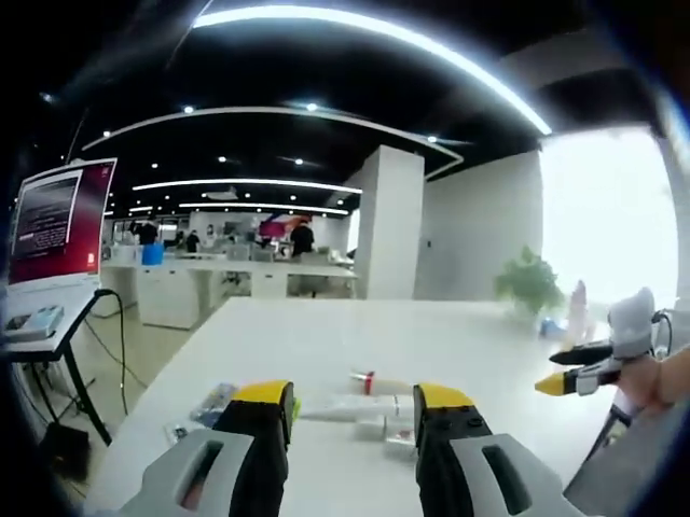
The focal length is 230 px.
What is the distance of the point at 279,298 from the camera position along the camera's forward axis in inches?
42.32

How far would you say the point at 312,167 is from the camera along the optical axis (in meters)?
4.04

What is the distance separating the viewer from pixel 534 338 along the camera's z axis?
67.4cm

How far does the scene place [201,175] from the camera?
3887 mm

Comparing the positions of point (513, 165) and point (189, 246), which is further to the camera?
point (189, 246)

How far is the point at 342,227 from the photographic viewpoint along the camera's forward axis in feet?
17.04

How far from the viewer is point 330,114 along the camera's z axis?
2058 mm

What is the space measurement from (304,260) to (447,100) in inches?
118.08

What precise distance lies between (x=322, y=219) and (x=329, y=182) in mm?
884

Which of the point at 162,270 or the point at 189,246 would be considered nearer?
the point at 162,270

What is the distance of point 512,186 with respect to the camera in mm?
2015

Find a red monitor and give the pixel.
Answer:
(59, 221)

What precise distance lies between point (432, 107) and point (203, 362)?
272.6 centimetres

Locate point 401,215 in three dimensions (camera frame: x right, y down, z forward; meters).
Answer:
(0.610, -0.838, 2.853)

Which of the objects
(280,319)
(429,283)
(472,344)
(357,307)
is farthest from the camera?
(429,283)

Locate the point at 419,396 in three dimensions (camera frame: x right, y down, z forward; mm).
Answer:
(30, 54, 93)

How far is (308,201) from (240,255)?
2.20 m

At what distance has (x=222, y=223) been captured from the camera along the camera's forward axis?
488.5cm

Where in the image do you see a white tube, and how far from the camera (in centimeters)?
[356, 407], 32.0 centimeters

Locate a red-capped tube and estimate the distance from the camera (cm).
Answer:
(373, 380), 38.7 cm
